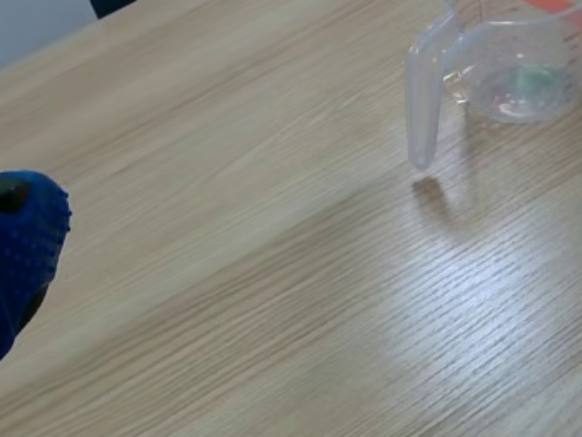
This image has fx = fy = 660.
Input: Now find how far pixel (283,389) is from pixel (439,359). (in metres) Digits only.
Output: 0.078
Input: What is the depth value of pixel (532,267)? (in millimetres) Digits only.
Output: 345
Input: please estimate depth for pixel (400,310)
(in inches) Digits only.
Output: 13.8
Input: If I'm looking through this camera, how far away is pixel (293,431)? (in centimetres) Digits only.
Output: 32.0
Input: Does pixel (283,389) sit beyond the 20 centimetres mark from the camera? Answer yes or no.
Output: Yes.
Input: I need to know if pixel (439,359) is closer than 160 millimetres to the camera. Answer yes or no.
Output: No.
